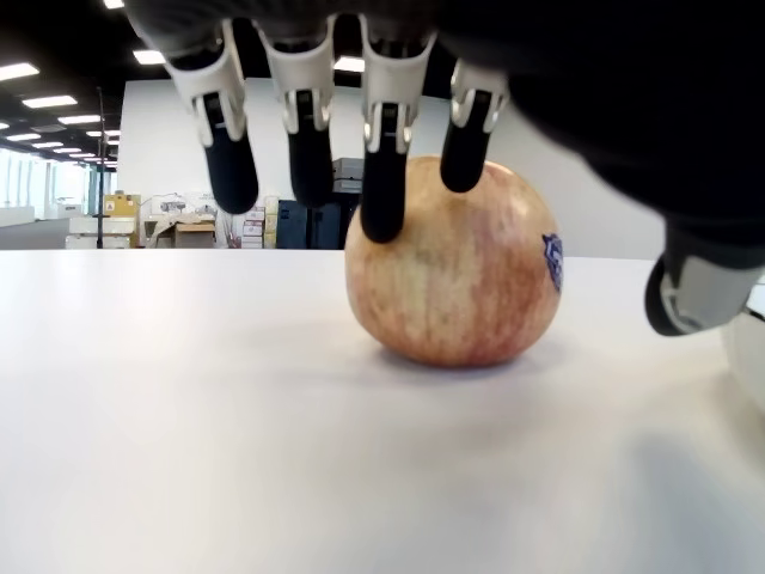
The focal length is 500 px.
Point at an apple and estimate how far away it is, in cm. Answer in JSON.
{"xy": [456, 281], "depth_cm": 14.5}
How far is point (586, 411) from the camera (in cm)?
12.9
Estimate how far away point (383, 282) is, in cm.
14.9
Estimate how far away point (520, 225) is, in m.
0.15
